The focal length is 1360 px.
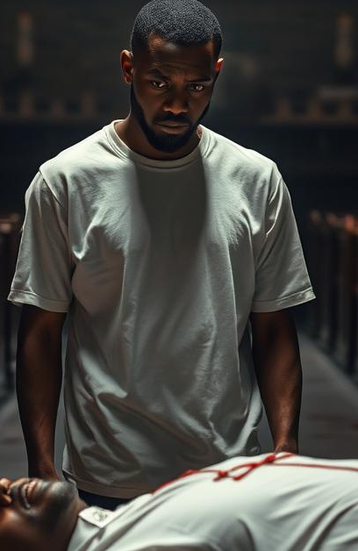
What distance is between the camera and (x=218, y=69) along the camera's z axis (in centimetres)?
282

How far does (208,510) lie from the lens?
8.25ft

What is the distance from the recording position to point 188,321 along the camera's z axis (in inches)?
112

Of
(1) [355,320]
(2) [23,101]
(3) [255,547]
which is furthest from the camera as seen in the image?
(2) [23,101]

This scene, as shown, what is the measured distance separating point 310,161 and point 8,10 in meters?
3.44

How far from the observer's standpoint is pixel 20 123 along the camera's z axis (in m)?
12.1

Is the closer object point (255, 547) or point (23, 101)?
point (255, 547)

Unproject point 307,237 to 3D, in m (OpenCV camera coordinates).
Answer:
(1.14, -0.34, 12.05)

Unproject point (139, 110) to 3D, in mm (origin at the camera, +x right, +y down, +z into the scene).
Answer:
(-81, -343, 2823)

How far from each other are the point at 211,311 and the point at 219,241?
150 mm

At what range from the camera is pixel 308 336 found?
432 inches

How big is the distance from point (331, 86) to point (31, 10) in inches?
122

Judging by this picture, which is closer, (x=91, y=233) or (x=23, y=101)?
(x=91, y=233)

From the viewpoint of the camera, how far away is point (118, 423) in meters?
2.84

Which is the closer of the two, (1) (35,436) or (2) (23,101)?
(1) (35,436)

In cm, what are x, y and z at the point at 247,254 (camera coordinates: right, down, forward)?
(15, -5, 292)

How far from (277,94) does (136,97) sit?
35.1 feet

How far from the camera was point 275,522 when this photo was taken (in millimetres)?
2488

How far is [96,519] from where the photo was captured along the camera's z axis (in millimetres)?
2672

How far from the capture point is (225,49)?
13319 mm

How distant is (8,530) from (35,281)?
0.55m

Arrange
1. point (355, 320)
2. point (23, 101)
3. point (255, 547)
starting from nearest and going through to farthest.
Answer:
point (255, 547)
point (355, 320)
point (23, 101)

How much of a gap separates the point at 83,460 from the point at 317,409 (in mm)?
4139
